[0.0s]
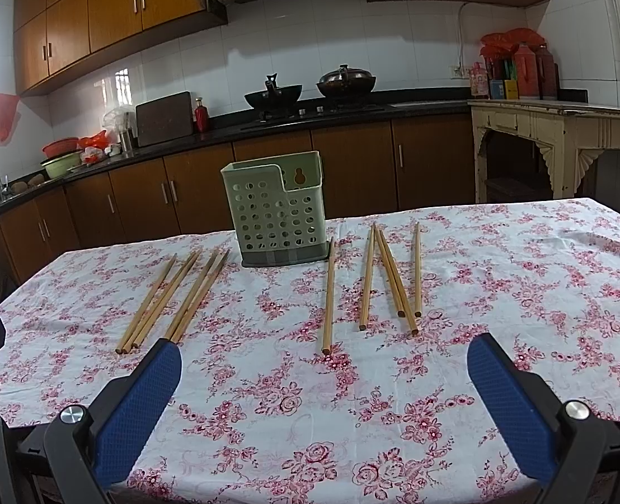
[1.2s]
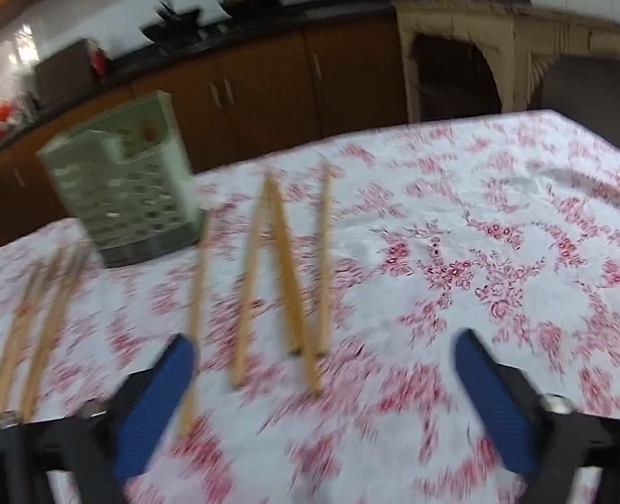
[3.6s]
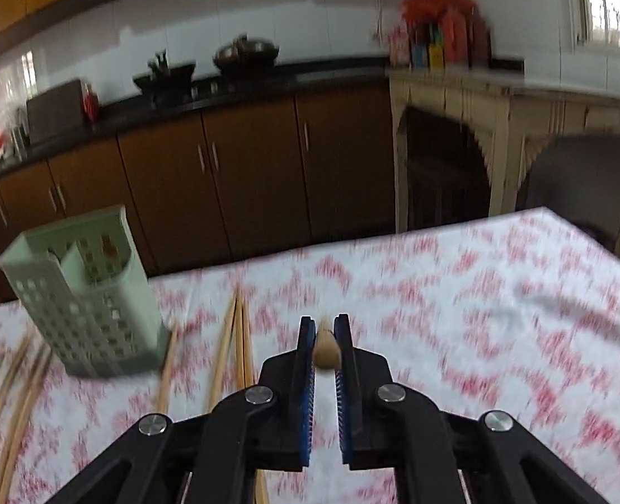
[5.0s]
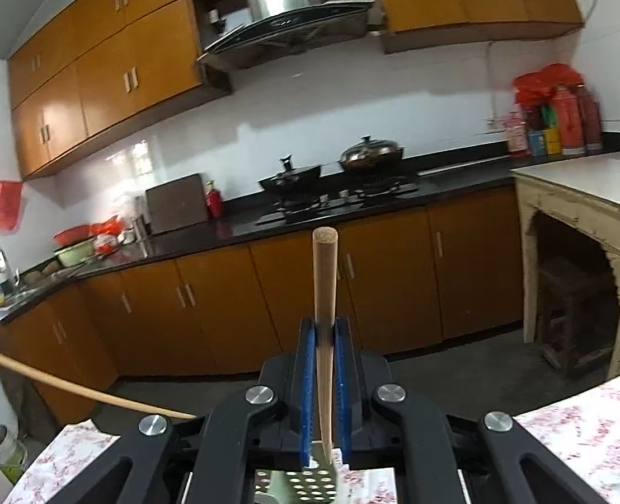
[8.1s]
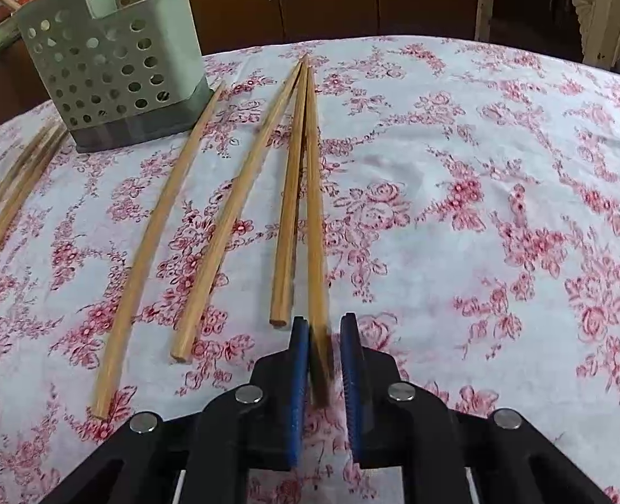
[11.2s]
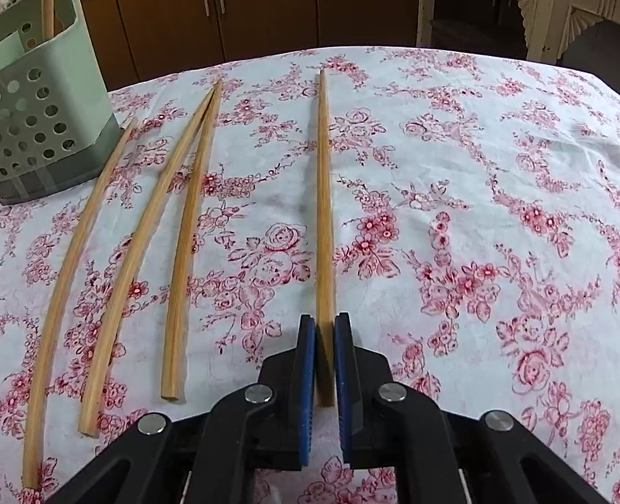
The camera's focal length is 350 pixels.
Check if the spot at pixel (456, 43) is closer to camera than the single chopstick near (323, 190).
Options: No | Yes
No

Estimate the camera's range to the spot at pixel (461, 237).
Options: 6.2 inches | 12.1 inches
6.2 inches

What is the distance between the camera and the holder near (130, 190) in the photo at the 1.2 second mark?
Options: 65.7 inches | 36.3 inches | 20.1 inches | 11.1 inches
11.1 inches

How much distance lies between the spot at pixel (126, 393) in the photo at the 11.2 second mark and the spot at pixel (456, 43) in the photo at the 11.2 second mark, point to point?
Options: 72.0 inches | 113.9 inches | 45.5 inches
45.5 inches

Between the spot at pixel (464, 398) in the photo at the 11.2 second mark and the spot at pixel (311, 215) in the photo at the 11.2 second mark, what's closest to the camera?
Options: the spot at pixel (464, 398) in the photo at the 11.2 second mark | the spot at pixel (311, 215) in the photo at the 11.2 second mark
the spot at pixel (464, 398) in the photo at the 11.2 second mark

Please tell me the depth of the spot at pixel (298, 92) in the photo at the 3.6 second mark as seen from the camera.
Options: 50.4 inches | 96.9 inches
50.4 inches

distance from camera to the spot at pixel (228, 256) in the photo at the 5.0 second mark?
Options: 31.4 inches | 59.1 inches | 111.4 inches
59.1 inches

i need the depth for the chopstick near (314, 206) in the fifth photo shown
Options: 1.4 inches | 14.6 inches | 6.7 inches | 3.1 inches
6.7 inches

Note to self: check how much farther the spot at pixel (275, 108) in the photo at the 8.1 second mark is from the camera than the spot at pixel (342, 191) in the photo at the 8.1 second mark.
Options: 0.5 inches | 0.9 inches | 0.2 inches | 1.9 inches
1.9 inches

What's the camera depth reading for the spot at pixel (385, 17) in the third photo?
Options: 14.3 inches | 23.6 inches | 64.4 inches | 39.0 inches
64.4 inches

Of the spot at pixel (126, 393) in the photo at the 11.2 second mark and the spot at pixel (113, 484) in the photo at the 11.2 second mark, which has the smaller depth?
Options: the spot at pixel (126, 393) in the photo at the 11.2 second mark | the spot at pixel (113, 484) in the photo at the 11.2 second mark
the spot at pixel (113, 484) in the photo at the 11.2 second mark

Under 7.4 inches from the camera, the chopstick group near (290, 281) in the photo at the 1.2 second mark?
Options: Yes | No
No

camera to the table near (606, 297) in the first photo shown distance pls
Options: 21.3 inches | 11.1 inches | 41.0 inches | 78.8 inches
11.1 inches

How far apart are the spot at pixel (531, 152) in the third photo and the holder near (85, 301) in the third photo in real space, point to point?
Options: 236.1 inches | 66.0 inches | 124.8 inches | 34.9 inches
34.9 inches

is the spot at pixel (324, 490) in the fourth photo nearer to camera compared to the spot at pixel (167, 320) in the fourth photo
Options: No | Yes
Yes

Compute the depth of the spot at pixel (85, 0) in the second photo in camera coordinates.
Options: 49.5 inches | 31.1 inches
49.5 inches

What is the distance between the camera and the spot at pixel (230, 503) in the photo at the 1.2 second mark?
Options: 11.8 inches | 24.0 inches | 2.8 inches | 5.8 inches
5.8 inches

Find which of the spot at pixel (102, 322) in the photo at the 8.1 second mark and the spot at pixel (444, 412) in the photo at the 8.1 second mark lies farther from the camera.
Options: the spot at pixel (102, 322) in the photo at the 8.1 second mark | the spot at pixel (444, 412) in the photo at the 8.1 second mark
the spot at pixel (102, 322) in the photo at the 8.1 second mark

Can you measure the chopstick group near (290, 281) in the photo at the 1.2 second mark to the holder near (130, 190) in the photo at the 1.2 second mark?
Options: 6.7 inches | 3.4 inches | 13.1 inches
6.7 inches

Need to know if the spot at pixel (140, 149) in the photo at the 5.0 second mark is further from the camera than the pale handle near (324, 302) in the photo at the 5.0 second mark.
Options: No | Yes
Yes

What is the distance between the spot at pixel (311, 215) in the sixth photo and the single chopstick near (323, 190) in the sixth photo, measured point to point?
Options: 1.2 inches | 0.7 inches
0.7 inches

